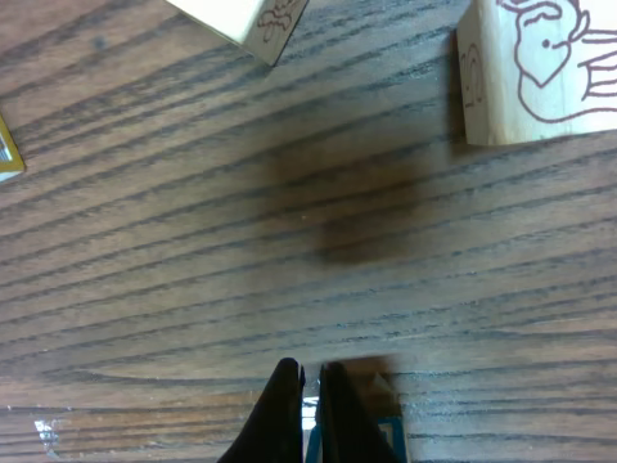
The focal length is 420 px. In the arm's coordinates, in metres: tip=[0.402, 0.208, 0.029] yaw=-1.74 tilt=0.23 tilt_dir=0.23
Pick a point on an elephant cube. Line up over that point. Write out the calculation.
Elephant cube: pixel (554, 64)
Going straight down, the gripper lands at: (333, 318)
Error right in the image ≈ 0.044 m
Error up in the image ≈ 0.067 m
Image right, in the arm's axes = (cos(yaw), sin(yaw)) = (cos(-1.74), sin(-1.74)) = (-0.168, -0.986)
Image up, in the arm's axes = (-sin(yaw), cos(yaw)) = (0.986, -0.168)
Move = error right · image right + error up · image up = 0.044 · (-0.168, -0.986) + 0.067 · (0.986, -0.168) = (0.059, -0.055) m
Target = tip + move = (0.402, 0.208) + (0.059, -0.055) = (0.461, 0.153) m
Distance to move = √(0.059² + (-0.055)²) = 0.081 m
Lined up before the move (within 0.02 m)? 0.081 ≥ 0.02, so no
